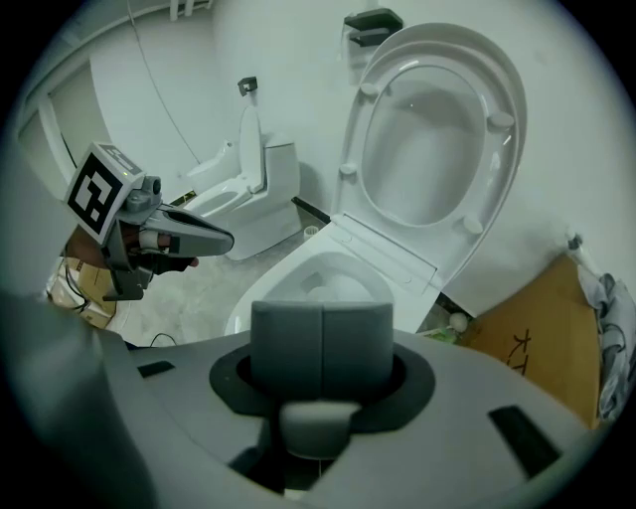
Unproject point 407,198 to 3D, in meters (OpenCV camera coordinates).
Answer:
(0.215, -0.130, 0.330)

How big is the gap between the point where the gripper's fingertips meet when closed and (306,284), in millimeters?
364

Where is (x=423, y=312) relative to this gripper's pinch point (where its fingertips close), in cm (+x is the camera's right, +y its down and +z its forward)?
(24.1, 8.8, 18.2)

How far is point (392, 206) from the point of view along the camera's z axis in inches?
14.29

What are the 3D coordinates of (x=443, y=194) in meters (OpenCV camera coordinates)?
(0.268, -0.124, 0.263)

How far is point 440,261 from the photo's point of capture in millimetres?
298

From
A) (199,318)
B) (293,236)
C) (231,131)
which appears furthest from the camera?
(231,131)

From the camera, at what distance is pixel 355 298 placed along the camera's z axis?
1.623ft

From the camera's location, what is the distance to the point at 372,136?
0.939 ft

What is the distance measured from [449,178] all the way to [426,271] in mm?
220

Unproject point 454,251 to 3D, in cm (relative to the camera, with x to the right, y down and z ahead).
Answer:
(28.9, 0.1, 26.2)

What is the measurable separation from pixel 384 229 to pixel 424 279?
16.5 cm

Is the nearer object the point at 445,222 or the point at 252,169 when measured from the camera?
the point at 445,222

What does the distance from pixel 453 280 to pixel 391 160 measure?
64.6 centimetres

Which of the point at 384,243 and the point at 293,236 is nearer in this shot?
the point at 384,243

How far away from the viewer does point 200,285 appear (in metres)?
0.835

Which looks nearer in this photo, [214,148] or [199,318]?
[199,318]

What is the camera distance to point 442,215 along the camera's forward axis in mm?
271

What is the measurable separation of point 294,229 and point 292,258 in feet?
2.345

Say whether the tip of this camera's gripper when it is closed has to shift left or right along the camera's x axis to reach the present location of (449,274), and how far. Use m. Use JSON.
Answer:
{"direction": "right", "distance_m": 0.303}

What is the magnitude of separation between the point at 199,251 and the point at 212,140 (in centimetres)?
237.8

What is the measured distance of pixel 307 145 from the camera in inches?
32.79

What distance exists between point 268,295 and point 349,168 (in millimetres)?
375

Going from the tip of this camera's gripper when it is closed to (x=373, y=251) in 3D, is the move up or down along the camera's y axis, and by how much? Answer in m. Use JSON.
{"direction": "up", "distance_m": 0.052}

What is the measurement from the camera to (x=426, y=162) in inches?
10.43

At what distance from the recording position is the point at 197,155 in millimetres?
1468

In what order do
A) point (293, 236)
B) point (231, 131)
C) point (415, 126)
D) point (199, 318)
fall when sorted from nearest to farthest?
point (415, 126) → point (199, 318) → point (293, 236) → point (231, 131)
